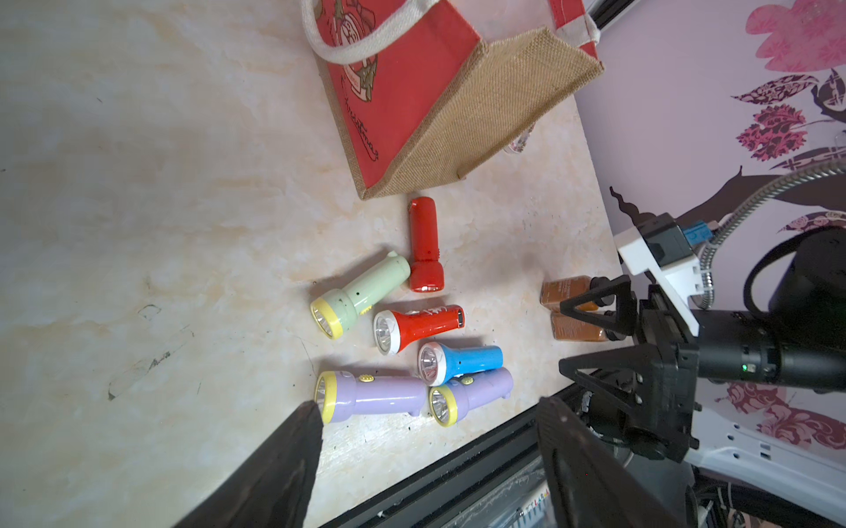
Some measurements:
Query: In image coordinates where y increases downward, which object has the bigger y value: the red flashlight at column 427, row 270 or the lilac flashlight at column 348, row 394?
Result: The lilac flashlight.
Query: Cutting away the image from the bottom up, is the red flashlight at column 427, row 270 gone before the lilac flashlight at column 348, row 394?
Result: No.
